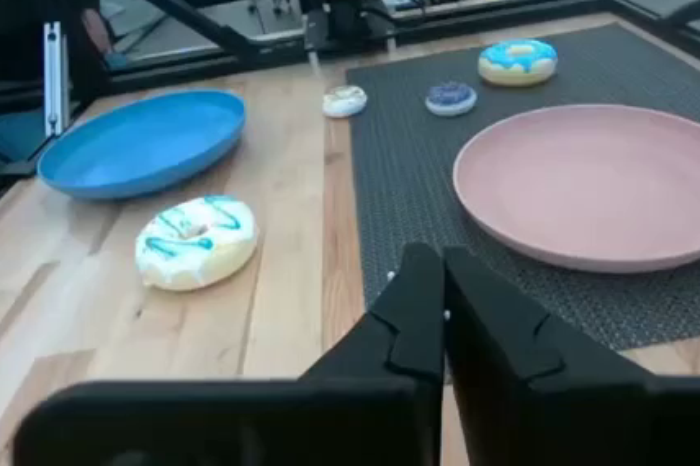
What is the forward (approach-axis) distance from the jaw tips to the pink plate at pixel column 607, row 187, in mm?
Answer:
258 millimeters
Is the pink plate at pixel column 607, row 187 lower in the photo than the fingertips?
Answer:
no
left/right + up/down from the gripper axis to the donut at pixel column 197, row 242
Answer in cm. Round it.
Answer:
left 14 centimeters and down 11 centimeters
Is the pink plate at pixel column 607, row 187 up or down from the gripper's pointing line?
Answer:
down
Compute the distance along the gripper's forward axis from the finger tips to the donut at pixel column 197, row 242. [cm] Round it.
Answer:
21 centimeters
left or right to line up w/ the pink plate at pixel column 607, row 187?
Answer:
right
